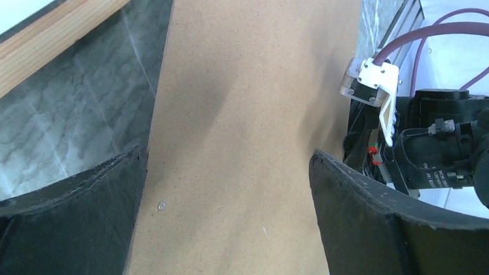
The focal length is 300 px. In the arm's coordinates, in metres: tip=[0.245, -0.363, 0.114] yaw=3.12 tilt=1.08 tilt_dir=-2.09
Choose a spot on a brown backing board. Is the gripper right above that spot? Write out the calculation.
Brown backing board: at (251, 109)
Where the gripper would land: (177, 145)
Gap right in the image ≈ 0.073 m
Gap up in the image ≈ 0.026 m
Image right, in the arm's axes = (cos(yaw), sin(yaw)) = (cos(3.12), sin(3.12)) = (-1.000, 0.022)
Image up, in the arm's axes = (-sin(yaw), cos(yaw)) = (-0.022, -1.000)
Move = gap right * image right + gap up * image up = 0.073 * (-1.000, 0.022) + 0.026 * (-0.022, -1.000) = (-0.074, -0.024) m
Target = tip + move = (0.245, -0.363) + (-0.074, -0.024) = (0.171, -0.387) m
Length of the move = sqrt((-0.074)^2 + (-0.024)^2) = 0.078 m
Lined up (within 0.02 m)? 0.078 >= 0.02, so no
